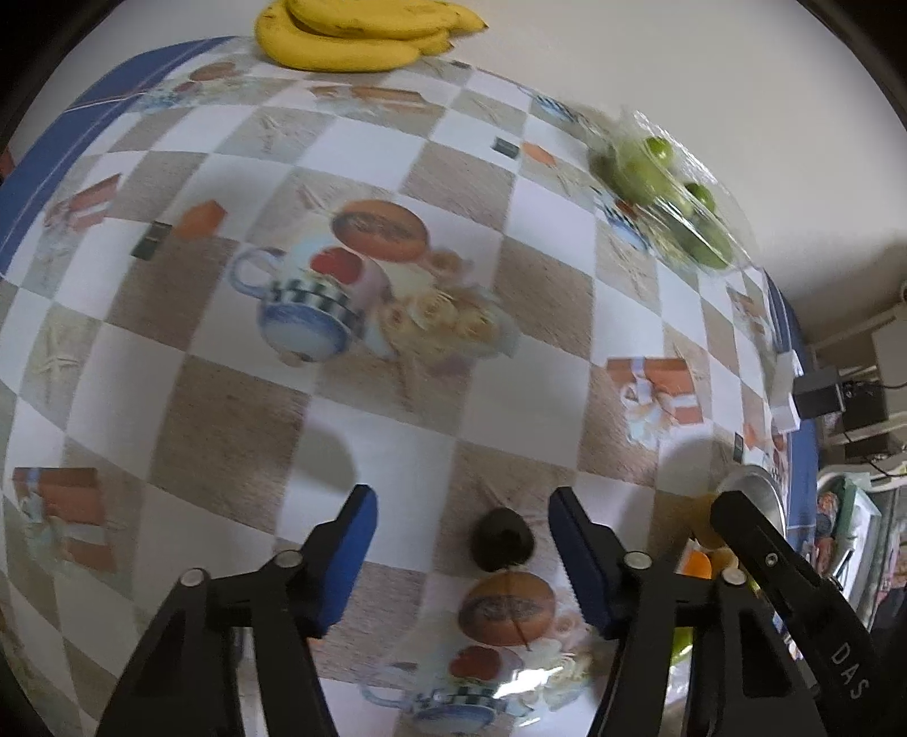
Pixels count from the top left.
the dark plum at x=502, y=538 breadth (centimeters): 2.6
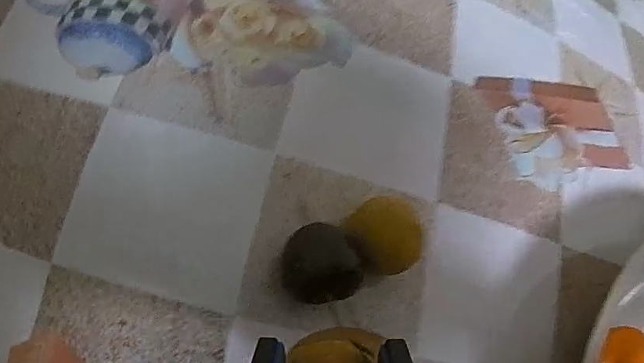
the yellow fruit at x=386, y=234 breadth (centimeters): 2.4
